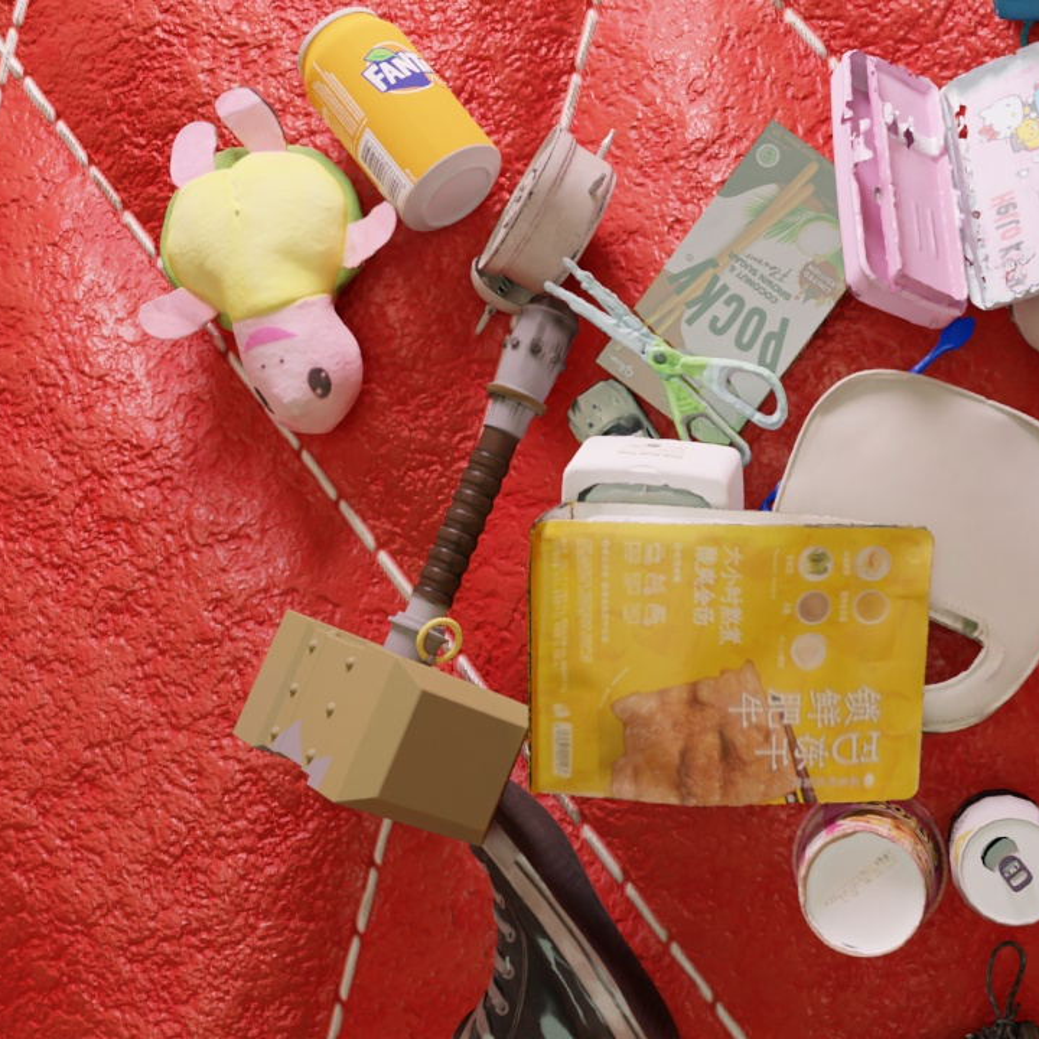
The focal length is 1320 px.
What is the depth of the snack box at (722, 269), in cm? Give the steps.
Edges: (832, 163), (652, 405)
Real span ≈ 19.2 cm
Apparent span = sqrt((832 - 652)^2 + (405 - 163)^2) = 302 px
Depth = focal length * real span / apparent span = 1320 * 19.2 / 302 = 83.9 cm
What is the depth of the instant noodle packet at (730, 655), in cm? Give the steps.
Edges: (529, 655), (925, 655)
Real span ≈ 22.7 cm
Apparent span = 925 - 529 = 396 px
Depth = focal length * real span / apparent span = 1320 * 22.7 / 396 = 75.7 cm
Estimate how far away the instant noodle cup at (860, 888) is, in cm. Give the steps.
Edges: (869, 804), (869, 957)
Real span ≈ 9.0 cm
Apparent span = 957 - 804 = 153 px
Depth = focal length * real span / apparent span = 1320 * 9.0 / 153 = 77.6 cm
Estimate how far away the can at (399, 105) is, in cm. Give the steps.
Edges: (320, 21), (471, 212)
Real span ≈ 16.4 cm
Apparent span = sqrt((471 - 320)^2 + (212 - 21)^2) = 243 px
Depth = focal length * real span / apparent span = 1320 * 16.4 / 243 = 89.1 cm
